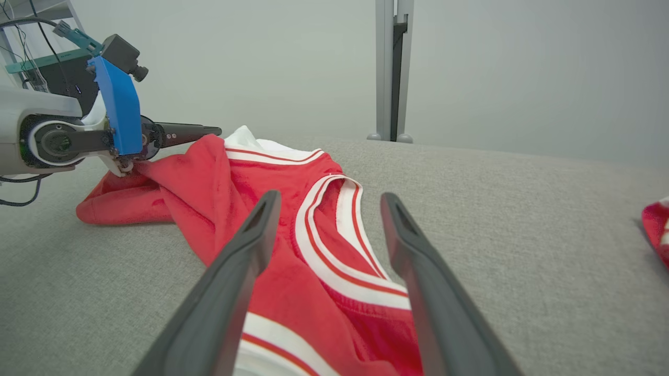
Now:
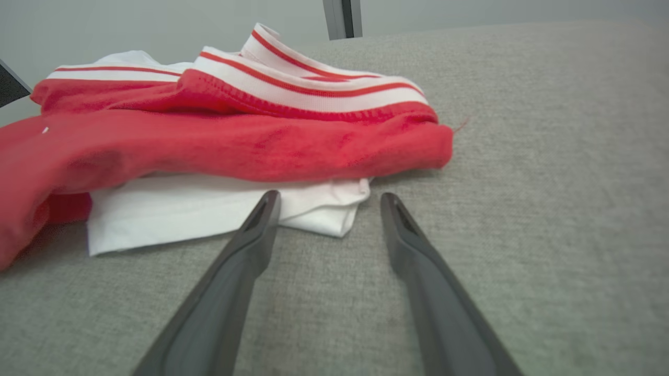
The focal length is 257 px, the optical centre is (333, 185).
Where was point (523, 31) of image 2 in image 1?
[527, 167]
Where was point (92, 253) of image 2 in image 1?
hidden
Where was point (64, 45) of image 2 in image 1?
[167, 91]
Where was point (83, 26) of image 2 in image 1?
[187, 82]
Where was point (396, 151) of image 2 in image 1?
hidden
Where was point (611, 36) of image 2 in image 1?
[596, 184]
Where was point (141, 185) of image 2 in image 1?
hidden
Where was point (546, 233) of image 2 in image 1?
[497, 322]
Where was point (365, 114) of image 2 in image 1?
hidden
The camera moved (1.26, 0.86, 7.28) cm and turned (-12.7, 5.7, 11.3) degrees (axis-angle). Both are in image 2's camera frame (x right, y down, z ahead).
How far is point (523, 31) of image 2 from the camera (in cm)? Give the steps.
Match in image 1: (527, 167)
Lens distortion: too large to triangulate
Estimated depth ≈ 20.3 cm
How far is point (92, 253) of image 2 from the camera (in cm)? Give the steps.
Match in image 1: hidden, so can't triangulate
Estimated depth ≈ 11.1 cm
